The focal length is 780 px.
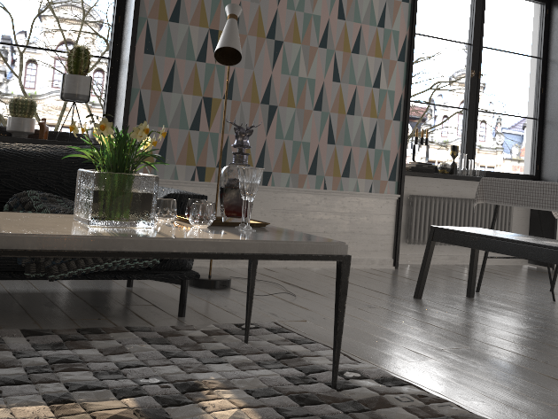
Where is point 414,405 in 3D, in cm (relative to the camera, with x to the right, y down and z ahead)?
(44, 62, 257)

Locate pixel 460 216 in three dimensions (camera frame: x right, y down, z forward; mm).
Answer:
(1614, 65, 6963)

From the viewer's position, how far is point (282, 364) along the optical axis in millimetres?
3010

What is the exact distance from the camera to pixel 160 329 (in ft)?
11.3

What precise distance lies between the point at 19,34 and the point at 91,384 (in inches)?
1354

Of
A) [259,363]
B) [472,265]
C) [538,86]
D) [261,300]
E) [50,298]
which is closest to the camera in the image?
[259,363]

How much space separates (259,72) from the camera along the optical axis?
571cm

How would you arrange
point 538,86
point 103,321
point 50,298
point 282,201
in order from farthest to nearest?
point 538,86 > point 282,201 > point 50,298 > point 103,321

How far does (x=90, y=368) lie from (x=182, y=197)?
1.18 meters

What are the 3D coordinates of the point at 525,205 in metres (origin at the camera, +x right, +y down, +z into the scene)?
(1.56, -0.03, 4.91)

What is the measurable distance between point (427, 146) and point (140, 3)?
107 inches

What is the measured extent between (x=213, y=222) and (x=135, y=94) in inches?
103

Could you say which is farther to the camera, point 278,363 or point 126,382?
point 278,363

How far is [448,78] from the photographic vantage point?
4524 cm

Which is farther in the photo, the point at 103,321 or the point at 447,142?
the point at 447,142

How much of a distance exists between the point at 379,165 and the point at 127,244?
415 cm

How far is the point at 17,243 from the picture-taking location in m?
2.19

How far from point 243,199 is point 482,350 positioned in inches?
54.8

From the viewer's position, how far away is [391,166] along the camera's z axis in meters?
6.32

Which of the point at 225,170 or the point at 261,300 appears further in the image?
the point at 261,300

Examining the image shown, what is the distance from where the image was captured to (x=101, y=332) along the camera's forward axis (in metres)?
3.31

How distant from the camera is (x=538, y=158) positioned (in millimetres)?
7324

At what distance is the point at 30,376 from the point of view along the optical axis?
262 centimetres
